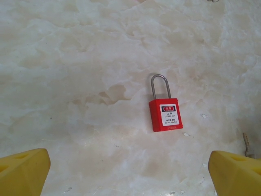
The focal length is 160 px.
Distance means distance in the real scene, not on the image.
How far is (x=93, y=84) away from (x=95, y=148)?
3.37 inches

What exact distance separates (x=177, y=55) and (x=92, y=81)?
161 millimetres

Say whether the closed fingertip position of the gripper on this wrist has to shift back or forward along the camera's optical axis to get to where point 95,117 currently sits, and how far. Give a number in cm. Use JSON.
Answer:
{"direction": "forward", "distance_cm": 11.8}

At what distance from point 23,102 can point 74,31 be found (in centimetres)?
12.3

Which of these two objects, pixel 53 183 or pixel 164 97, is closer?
pixel 53 183

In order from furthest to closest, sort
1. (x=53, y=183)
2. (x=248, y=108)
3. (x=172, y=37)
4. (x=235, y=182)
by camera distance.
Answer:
(x=248, y=108) > (x=172, y=37) > (x=53, y=183) > (x=235, y=182)

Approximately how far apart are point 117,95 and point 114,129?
0.05 metres

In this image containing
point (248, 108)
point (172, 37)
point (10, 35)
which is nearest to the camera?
point (10, 35)

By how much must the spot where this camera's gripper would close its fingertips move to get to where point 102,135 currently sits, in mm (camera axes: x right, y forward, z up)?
(-34, 114, -12)

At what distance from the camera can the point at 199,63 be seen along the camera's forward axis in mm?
300

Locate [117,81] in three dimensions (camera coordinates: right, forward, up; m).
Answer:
(-0.015, 0.235, 0.027)

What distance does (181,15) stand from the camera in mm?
318

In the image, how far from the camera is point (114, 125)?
8.54 inches

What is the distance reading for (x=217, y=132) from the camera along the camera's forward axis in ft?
0.89

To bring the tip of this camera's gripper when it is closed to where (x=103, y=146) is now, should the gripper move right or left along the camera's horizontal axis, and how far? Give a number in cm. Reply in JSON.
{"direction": "left", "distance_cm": 3.2}

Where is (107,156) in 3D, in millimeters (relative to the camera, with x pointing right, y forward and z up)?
(-26, 203, -73)

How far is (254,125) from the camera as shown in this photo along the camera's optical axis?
307 mm

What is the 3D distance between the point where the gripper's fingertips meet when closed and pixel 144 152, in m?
0.14

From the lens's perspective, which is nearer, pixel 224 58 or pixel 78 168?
pixel 78 168

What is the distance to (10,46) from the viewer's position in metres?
0.20

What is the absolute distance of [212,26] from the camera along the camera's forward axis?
34.1cm

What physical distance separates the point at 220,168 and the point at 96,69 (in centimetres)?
19.0

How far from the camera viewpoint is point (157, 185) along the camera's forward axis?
0.705ft

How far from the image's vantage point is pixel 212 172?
0.09 metres

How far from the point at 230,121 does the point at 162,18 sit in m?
0.23

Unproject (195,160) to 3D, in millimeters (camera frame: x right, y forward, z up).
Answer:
(105, 244, -94)

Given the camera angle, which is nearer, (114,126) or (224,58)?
(114,126)
